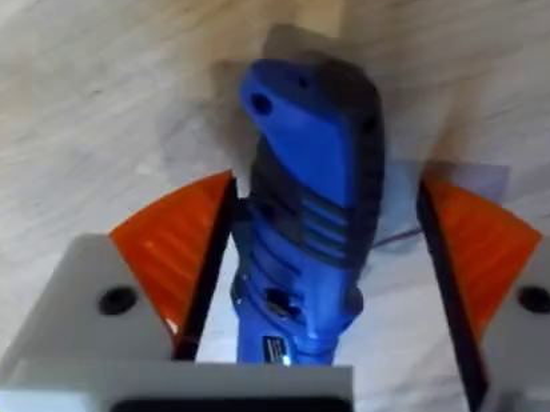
**Question:** In this picture, how far from the camera is the point at (10, 248) (cm)?
**Answer:** The camera is 26.0 centimeters from the point at (10, 248).

**Question:** Can you tell how far the point at (343, 223) is from the camera (cm)?
**Answer:** Estimated at 16.5 centimeters.

**Question:** What's the length of the vector from the point at (10, 248) to the point at (115, 131) (cm)?
**Answer:** It's about 10.6 centimeters.

**Question:** closer to camera: the point at (263, 310) or the point at (338, 111)?
**Answer:** The point at (338, 111) is closer.

**Question:** The point at (263, 310) is how far from the point at (343, 223) (cm)?
**Answer:** Roughly 5.4 centimeters.

